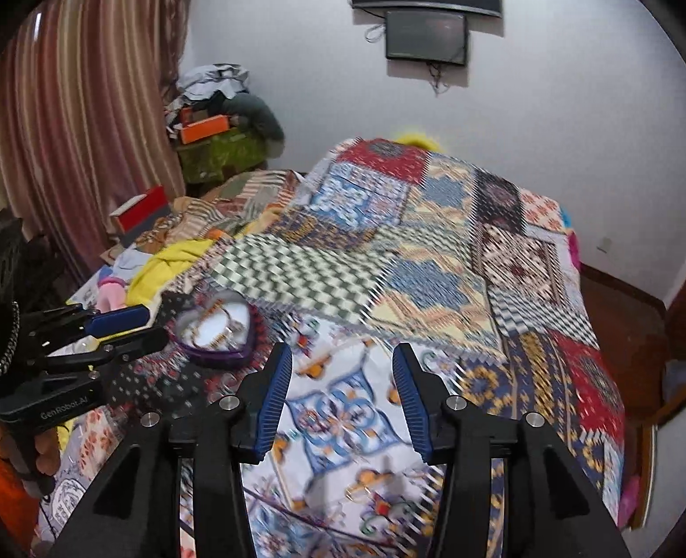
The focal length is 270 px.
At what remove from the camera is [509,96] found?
36.35 inches

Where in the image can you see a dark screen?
(426, 37)

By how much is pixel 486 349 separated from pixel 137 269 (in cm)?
87.6

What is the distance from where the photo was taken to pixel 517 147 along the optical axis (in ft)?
3.52

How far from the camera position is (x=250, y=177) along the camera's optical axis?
1.13 metres

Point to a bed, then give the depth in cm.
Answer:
[437, 265], 42.7 cm

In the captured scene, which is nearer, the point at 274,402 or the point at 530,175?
the point at 274,402

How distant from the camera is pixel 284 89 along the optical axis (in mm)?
1378

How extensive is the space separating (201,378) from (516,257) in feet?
2.05

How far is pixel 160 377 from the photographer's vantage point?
0.834ft

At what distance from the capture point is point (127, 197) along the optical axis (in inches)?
52.13

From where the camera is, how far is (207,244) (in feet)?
1.83

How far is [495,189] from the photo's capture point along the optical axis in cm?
63.4

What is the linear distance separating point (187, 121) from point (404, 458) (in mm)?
1811

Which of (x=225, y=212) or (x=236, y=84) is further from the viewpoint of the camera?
(x=236, y=84)

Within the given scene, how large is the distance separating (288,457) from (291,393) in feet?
0.23

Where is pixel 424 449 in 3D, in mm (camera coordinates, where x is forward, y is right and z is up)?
(67, 24, -50)

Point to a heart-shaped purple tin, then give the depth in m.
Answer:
(215, 334), 0.285 m

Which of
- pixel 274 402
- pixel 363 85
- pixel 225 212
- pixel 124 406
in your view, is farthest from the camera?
pixel 363 85

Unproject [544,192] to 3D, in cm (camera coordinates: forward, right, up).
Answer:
(114.0, 109.8, 47.2)
